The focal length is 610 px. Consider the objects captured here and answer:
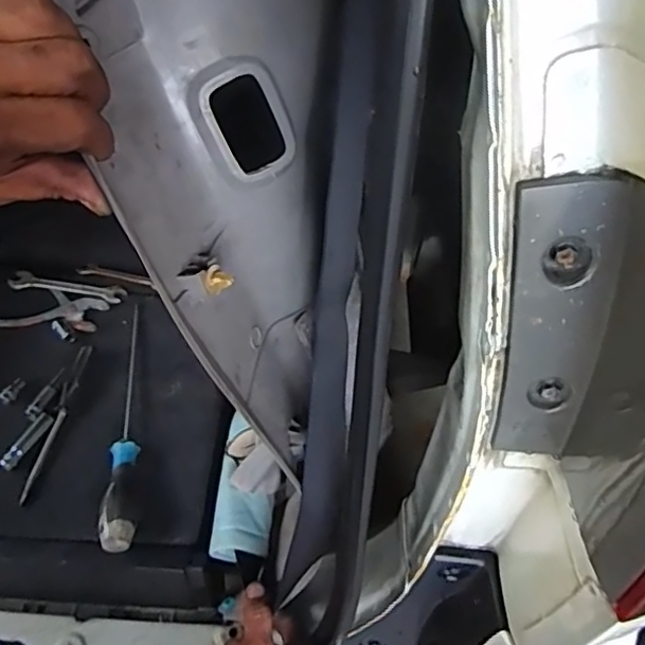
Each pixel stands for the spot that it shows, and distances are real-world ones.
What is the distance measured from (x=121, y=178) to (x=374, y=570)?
1.407 ft

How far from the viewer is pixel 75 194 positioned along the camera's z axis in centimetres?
30.6

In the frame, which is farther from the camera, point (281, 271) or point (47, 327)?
point (47, 327)

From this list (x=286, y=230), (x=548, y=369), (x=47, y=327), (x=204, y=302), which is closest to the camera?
(x=548, y=369)

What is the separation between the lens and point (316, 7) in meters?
0.375

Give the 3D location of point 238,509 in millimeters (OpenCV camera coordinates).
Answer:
(-85, 187, 623)

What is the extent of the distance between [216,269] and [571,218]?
193mm

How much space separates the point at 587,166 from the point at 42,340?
62.9 centimetres

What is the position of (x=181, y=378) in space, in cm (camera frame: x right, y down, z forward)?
(-16.3, 6.4, 70.5)

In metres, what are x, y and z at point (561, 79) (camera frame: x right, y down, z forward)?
(0.102, -0.103, 0.260)

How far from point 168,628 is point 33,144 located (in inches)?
21.51

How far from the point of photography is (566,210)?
0.281 m

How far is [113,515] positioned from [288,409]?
21.4 cm

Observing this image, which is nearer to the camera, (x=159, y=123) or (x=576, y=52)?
(x=576, y=52)

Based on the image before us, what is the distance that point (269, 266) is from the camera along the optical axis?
42.9cm

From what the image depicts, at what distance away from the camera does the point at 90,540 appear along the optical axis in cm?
59.0

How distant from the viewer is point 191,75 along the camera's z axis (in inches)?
13.73

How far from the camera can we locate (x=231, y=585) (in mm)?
654

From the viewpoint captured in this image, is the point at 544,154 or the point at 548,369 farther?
the point at 548,369

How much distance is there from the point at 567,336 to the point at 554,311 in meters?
0.016

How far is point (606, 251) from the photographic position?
0.289 meters

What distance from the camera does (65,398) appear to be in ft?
2.155

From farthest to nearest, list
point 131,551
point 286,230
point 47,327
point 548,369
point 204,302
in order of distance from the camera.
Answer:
point 47,327 → point 131,551 → point 286,230 → point 204,302 → point 548,369
